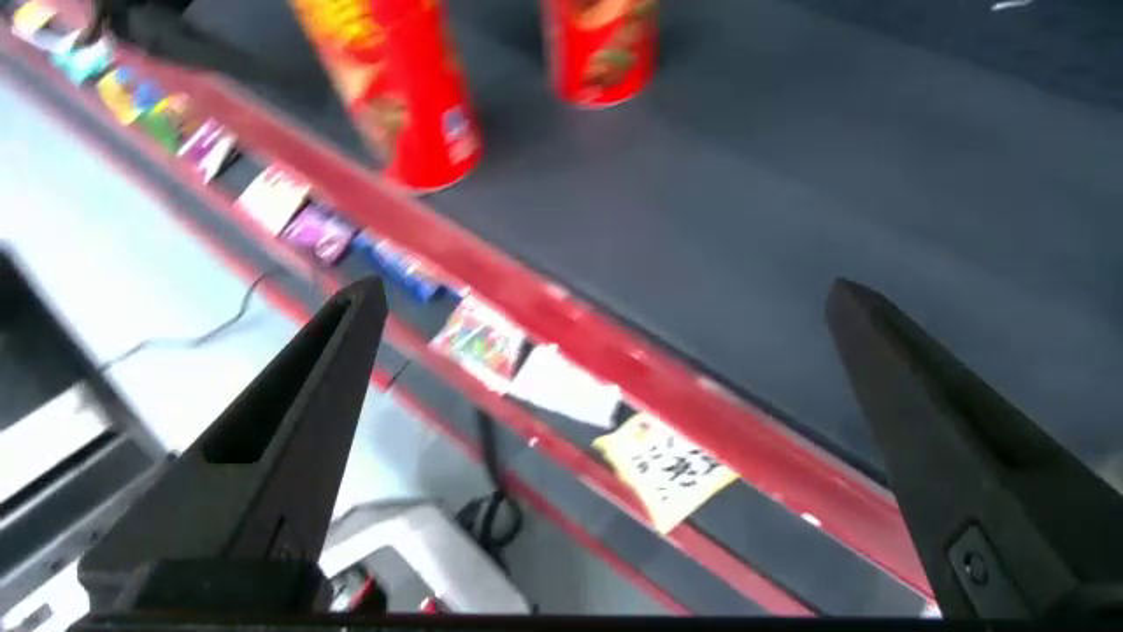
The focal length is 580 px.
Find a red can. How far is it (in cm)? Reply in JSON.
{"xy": [379, 37], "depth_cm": 25.2}
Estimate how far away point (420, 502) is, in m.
1.00
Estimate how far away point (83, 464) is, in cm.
39.7
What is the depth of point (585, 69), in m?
0.35
